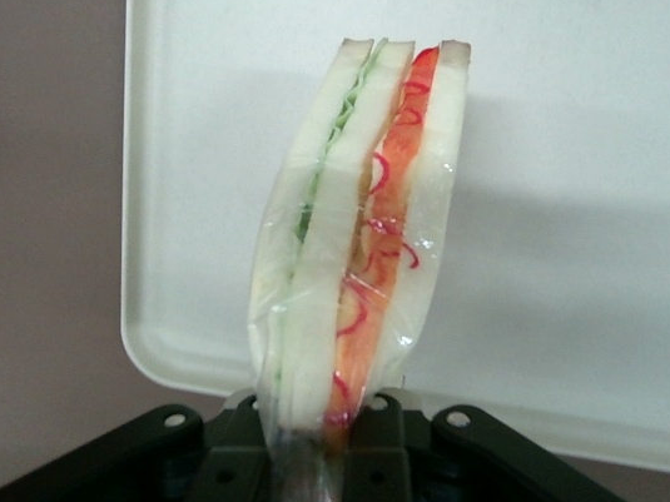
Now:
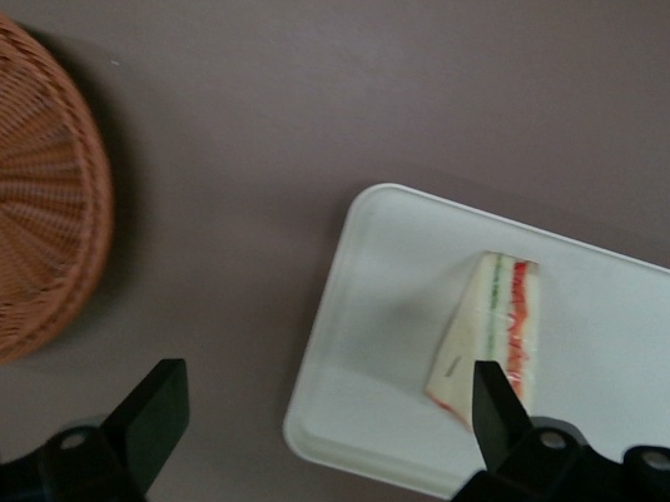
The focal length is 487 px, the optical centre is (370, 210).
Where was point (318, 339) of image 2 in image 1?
[147, 196]
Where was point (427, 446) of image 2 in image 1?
hidden
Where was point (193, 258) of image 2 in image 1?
out of view
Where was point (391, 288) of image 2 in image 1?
[235, 92]
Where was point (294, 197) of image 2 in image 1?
out of view
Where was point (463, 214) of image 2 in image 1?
out of view
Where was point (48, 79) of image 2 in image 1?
out of view
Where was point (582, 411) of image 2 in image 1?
[590, 254]
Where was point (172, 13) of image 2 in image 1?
out of view
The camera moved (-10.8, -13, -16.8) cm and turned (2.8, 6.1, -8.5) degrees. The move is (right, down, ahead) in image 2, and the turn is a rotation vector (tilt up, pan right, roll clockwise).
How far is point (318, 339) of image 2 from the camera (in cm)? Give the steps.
In image 1: (147, 196)
Lens distortion: small
Without the rotation = (147, 196) rotated by (-2.8, -6.1, 8.5) degrees = (85, 181)
Disparity in x = 85 - 318 = -233 px
Pixels from centre = 85 - 370 = -285 px
Depth = (focal length · move right - pixels from centre · move ahead) / disparity = (487 · (-10.8) - (-285) · (-16.8)) / (-233) = (-5259.6 - 4788) / (-233) = -10047.6 / (-233) = 43.1 cm
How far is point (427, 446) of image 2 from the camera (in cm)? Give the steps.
In image 1: hidden, so can't triangulate
Depth ≈ 44.6 cm
